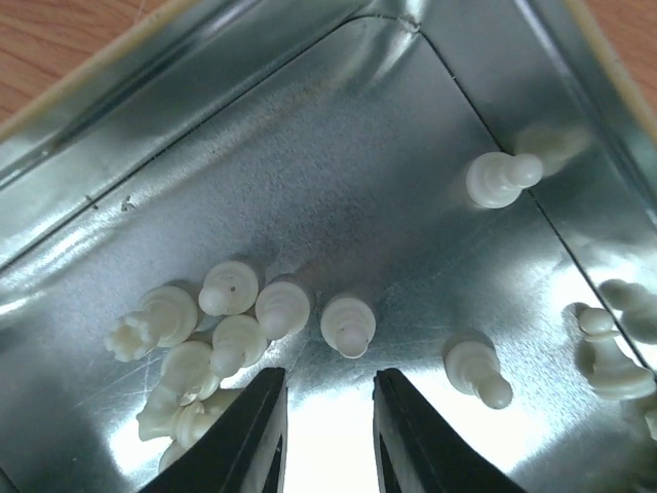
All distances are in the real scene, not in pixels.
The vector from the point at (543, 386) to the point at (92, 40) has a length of 17 cm.
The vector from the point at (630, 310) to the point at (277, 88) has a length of 12 cm.
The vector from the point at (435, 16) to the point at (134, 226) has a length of 10 cm.
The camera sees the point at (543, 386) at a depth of 12 cm.
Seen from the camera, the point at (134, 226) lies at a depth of 12 cm.
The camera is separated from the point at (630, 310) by 12 cm.
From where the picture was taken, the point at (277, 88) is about 12 cm away.
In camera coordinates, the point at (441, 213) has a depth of 12 cm.
